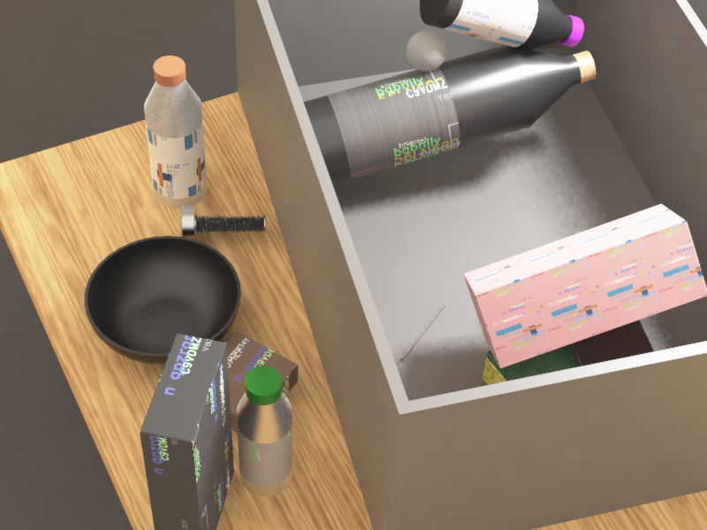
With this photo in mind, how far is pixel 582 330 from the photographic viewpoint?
46.17 inches

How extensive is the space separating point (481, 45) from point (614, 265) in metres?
0.457

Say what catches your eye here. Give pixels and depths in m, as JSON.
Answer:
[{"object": "box", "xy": [586, 284], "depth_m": 1.163}]

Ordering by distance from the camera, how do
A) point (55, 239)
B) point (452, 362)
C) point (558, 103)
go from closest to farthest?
point (452, 362), point (55, 239), point (558, 103)

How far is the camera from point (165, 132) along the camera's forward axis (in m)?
1.304

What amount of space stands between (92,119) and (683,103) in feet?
5.720

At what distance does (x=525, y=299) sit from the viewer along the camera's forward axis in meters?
1.164

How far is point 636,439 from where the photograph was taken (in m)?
1.084

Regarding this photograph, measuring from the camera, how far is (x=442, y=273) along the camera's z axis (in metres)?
1.337

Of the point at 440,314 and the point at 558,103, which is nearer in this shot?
the point at 440,314

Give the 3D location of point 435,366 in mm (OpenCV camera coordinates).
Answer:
(77, 95, 1262)

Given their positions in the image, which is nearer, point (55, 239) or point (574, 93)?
point (55, 239)

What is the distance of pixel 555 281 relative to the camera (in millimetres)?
1161

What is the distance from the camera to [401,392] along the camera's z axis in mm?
976

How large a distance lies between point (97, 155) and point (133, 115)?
1.423 meters

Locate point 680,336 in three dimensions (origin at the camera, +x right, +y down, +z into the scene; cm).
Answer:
(31.5, 6.9, 129.6)

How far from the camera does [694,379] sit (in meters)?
1.036

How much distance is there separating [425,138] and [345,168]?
0.085 m
